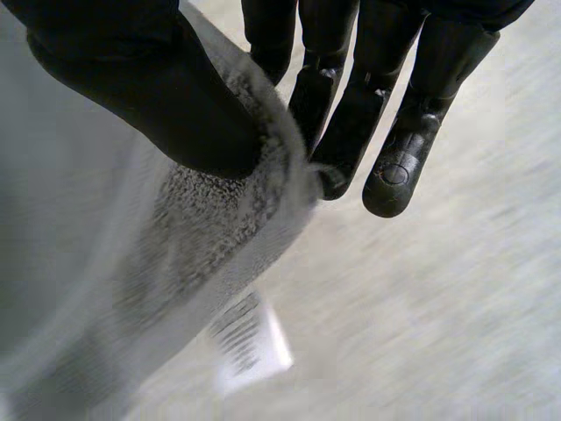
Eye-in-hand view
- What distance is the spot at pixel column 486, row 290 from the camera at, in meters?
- The spot at pixel column 486, row 290 sits about 0.604 m away.
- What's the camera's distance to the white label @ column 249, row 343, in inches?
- About 21.1 in.
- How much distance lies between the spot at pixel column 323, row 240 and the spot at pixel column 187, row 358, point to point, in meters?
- About 0.285 m.
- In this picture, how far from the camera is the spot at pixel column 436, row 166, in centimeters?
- 65.2 cm or so.
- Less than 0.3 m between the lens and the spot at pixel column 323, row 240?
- no
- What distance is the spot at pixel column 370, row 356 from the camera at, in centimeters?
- 55.7 cm, roughly.
